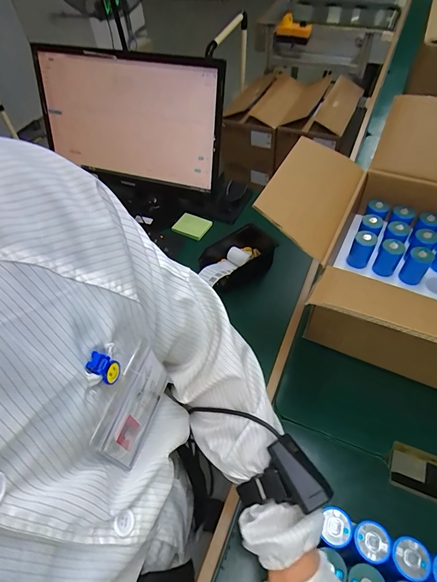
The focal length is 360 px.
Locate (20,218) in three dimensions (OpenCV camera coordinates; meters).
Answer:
(-0.121, -0.044, 0.219)

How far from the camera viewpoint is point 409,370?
60.5 cm

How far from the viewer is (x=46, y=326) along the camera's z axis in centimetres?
22.1

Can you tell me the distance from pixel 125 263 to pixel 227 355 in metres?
0.154

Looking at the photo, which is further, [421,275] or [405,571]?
[421,275]

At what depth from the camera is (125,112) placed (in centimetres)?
83.7

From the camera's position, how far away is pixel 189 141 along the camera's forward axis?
31.12 inches

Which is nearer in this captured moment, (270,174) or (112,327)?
(112,327)

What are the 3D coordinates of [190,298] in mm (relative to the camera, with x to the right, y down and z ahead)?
(-27, 7, 347)

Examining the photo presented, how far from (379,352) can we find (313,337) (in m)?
0.116

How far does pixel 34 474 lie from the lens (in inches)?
8.80

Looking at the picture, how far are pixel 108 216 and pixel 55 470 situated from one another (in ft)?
0.573

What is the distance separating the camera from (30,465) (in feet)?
0.718

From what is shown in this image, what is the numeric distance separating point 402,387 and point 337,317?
0.615 feet

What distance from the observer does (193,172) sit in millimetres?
823

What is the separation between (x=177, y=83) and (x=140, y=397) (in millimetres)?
688

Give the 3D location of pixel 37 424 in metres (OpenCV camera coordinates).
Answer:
(-0.109, 0.080, 0.216)

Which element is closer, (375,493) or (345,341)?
(375,493)

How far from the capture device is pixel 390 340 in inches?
22.41

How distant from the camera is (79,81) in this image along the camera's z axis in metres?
0.839

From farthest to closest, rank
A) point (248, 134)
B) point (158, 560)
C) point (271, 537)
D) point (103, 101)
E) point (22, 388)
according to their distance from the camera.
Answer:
point (248, 134) > point (103, 101) > point (158, 560) > point (271, 537) > point (22, 388)

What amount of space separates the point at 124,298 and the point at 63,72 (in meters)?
0.817

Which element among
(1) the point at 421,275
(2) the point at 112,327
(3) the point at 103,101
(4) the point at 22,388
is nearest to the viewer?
(4) the point at 22,388
